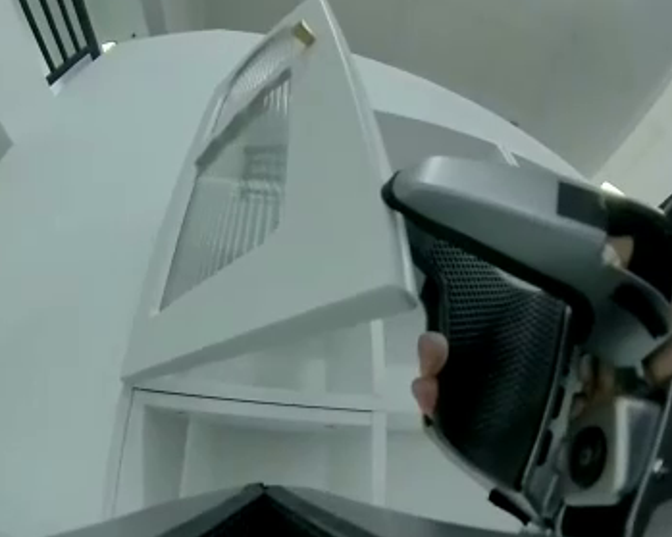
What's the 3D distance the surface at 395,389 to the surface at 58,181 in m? 1.198 metres
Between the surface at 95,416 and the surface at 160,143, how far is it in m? 0.883 metres
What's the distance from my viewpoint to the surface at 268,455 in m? 0.432 metres
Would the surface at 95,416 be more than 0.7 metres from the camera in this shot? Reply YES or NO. NO
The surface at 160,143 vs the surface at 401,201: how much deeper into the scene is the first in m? 0.757 metres
